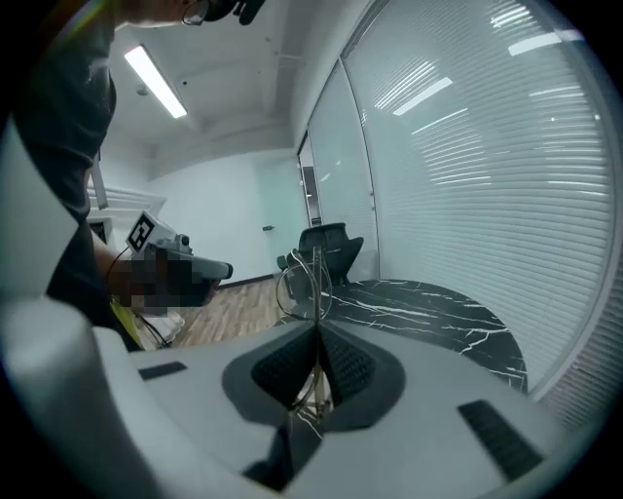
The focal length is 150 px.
* **the surface at column 213, row 187 distance to camera:** 2.28 m
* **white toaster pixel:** no white toaster in this image
* **pixel of the table:** column 429, row 311
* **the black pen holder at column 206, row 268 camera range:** no black pen holder in view
